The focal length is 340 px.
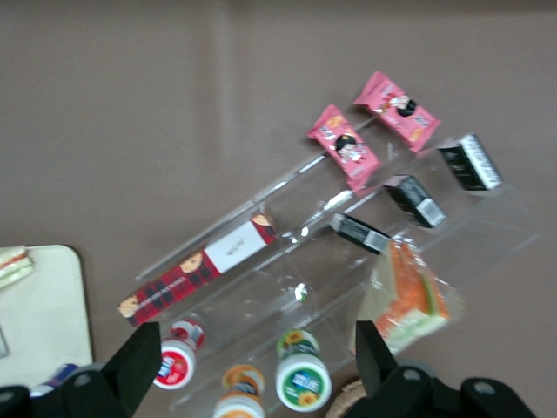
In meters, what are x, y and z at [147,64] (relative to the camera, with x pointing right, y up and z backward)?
(-0.217, 0.234, -0.535)

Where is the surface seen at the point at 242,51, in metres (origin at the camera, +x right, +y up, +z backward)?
(-0.064, 0.254, -0.537)

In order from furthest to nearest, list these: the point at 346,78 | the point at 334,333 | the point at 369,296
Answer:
the point at 334,333
the point at 346,78
the point at 369,296

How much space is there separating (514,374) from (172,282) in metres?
0.616

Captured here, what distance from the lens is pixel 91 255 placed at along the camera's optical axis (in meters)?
0.558

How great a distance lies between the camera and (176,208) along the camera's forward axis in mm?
555

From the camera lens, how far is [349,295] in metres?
0.573

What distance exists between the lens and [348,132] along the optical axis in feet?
1.595

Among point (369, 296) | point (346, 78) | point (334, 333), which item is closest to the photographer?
point (369, 296)

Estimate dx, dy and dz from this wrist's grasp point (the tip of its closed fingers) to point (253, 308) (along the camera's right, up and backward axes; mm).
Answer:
(-39, -116, -418)

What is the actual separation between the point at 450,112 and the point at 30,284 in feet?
2.487

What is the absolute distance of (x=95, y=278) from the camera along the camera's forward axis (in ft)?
1.842

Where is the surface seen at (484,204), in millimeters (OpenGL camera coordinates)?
(342, 9, -564)

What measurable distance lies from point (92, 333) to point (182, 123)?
0.389 m

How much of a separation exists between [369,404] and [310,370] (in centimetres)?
29.1

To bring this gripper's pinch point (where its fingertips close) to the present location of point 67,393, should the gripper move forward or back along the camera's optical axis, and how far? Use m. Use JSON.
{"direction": "back", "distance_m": 0.064}

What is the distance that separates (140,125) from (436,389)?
0.558m

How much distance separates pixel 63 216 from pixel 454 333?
2.298ft

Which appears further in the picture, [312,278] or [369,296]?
[312,278]

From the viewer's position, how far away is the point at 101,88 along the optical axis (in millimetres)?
536

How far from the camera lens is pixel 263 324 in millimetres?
575

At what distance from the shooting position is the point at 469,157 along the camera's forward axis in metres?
0.418

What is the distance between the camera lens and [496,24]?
1.779ft

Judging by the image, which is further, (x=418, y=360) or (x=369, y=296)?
(x=418, y=360)

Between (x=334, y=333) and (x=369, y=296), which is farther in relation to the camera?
(x=334, y=333)

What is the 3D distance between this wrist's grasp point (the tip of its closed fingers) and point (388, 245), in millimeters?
294

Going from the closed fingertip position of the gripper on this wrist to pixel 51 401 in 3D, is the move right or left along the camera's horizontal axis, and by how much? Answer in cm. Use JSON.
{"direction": "left", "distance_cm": 5.6}
